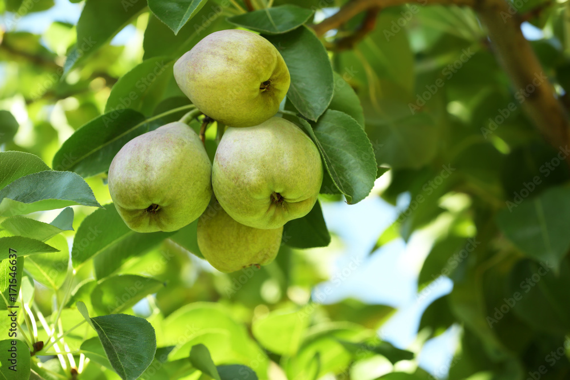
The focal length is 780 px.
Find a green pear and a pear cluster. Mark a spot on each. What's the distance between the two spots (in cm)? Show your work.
Green pear: pixel (234, 77), depth: about 49.2 cm
Pear cluster: pixel (240, 165), depth: about 48.3 cm
Offset in the image plane: about 5.6 cm
Depth offset = 49.2 - 48.3 = 0.9 cm
Total distance = sqrt(offset in the image plane^2 + depth offset^2) = sqrt(5.6^2 + 0.9^2) = 5.7 cm
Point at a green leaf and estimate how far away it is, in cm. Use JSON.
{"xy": [110, 241], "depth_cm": 59.1}
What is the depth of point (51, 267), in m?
0.602
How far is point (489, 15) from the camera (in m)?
0.742
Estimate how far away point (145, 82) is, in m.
0.591
